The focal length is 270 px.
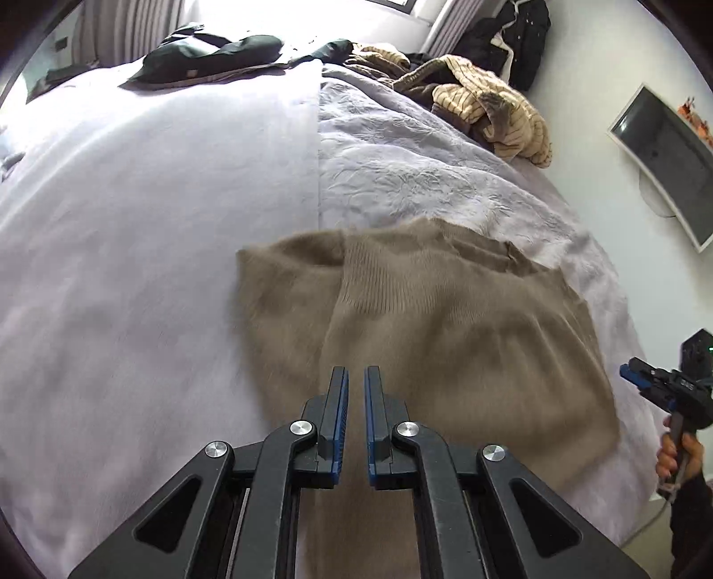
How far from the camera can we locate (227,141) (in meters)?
0.26

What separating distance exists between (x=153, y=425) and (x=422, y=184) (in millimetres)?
363

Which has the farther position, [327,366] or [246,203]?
[246,203]

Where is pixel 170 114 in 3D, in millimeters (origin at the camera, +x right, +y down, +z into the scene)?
(-252, -254, 239)

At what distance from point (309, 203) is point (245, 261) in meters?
0.10

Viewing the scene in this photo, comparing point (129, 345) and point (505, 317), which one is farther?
point (505, 317)

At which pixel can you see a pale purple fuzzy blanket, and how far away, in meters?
(133, 222), 0.169 meters

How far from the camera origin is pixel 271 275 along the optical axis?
189 mm

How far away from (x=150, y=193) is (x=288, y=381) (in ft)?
0.70

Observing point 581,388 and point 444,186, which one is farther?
point 444,186

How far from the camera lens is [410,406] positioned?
16.7cm

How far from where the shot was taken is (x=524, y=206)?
0.39m

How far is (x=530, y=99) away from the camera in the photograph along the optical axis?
3.583 ft

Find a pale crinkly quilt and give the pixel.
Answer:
(401, 169)

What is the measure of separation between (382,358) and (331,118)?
0.41m

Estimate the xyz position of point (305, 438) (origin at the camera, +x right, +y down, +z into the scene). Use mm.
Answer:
(-15, 39, 73)

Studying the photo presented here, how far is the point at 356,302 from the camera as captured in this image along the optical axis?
0.19 meters

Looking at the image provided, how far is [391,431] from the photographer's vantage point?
79mm

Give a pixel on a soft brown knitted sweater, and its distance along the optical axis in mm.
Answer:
(445, 338), 201 mm

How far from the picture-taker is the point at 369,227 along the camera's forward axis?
0.863 feet
